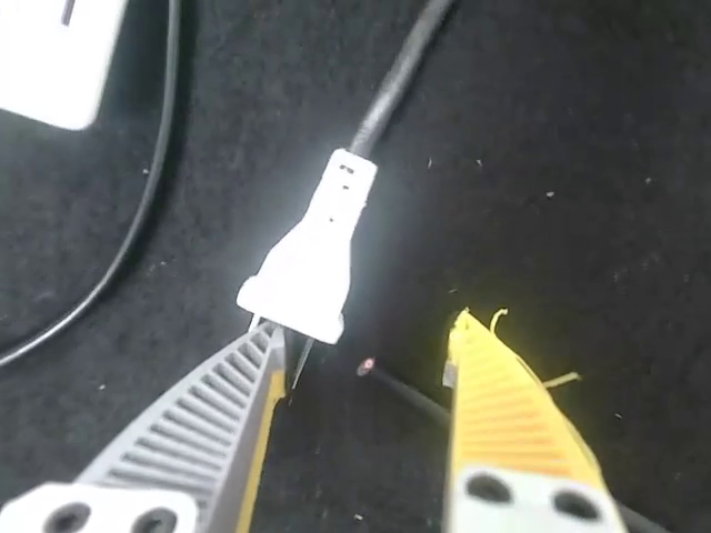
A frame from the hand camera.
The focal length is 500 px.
* **the white two-prong plug at 311,260 camera depth:** 0.108 meters
* **the spot at 519,185 z distance from camera:** 0.118 meters
* **depth of the spot at 149,384:** 0.120 meters
